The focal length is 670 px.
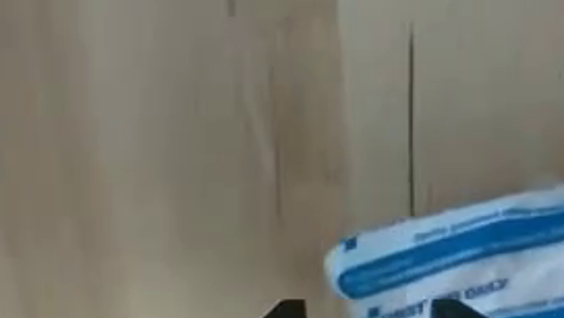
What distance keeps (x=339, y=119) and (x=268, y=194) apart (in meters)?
0.018

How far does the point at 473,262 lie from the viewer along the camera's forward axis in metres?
0.114

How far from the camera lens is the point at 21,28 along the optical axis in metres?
0.120

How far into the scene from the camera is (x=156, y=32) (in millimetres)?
117

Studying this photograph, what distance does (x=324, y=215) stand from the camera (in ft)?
0.391

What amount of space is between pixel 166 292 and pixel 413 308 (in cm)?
4.5

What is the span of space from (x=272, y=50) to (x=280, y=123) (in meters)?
0.012

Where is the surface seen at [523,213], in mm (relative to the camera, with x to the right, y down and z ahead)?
(41, 9, 112)

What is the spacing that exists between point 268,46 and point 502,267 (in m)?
0.054

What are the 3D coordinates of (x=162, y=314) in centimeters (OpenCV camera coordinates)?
(-2.2, 2.9, 12.6)

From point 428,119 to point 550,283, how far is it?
0.035 meters

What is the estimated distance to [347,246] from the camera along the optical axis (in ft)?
0.390

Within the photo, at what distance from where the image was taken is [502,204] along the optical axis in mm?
112

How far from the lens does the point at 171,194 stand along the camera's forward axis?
12.2cm

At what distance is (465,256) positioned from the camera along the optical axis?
114 mm

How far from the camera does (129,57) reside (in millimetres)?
118

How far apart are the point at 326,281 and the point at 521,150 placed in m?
0.041

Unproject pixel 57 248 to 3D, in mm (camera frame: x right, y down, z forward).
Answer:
(-41, 17, 126)
